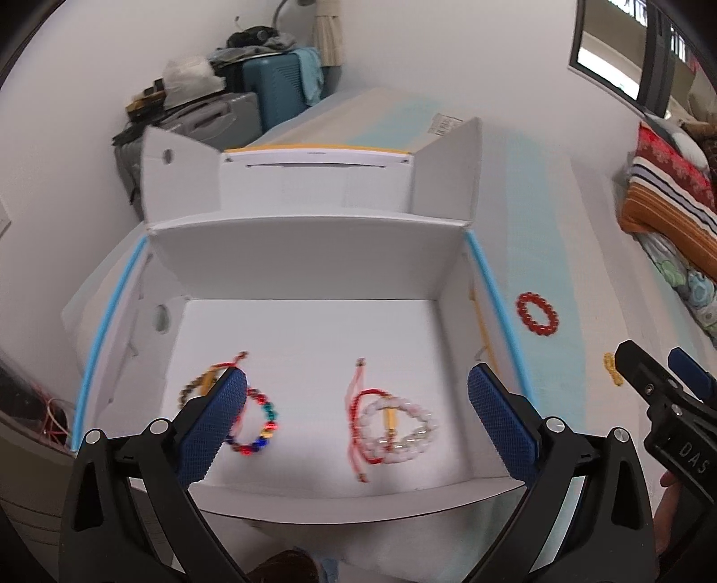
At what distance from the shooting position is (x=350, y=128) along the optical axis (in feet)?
2.45

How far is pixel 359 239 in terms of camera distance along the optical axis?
10.39 inches

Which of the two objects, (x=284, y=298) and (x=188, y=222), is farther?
(x=284, y=298)

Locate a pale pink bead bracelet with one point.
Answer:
(403, 431)

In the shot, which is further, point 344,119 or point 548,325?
point 344,119

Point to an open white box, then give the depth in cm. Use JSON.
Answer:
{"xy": [309, 265], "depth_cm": 28.8}

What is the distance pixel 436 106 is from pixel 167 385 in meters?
1.20

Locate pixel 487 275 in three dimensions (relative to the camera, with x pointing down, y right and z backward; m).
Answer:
(-0.017, 0.113, -0.219)

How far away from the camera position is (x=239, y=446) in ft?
0.73

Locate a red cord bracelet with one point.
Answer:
[359, 417]

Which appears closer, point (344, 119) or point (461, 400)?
point (461, 400)

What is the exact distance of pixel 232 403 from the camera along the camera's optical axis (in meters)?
0.09

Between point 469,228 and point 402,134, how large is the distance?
648 mm

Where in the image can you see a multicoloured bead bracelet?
(258,422)

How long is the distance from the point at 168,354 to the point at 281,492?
0.649ft

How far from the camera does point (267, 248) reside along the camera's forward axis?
26.5 cm

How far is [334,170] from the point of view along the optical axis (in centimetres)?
43.9

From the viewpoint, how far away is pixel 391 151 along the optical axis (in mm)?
441

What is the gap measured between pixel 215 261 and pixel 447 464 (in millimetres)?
320

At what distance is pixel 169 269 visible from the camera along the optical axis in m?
0.27

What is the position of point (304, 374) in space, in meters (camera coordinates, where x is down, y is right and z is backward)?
(0.083, -0.054, -0.276)
